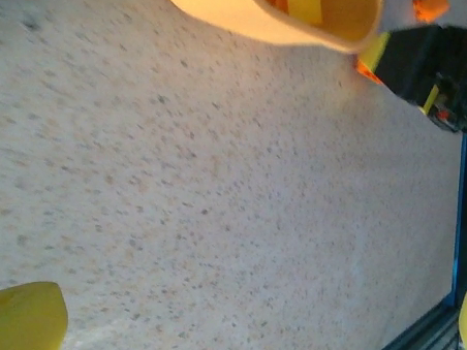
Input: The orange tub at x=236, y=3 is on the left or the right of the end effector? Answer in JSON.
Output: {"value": "left"}
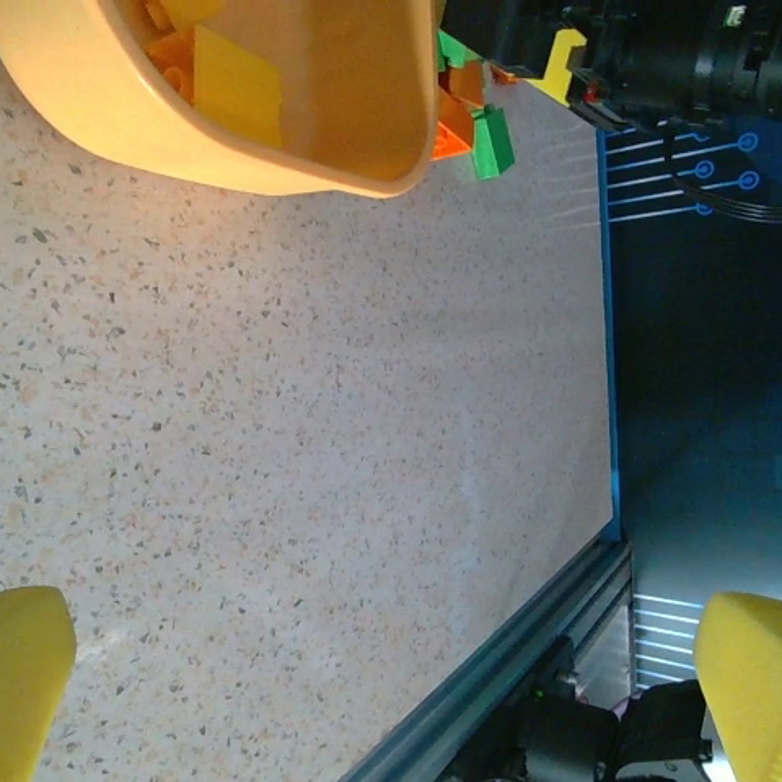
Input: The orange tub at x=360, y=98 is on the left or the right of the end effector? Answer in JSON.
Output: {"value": "left"}
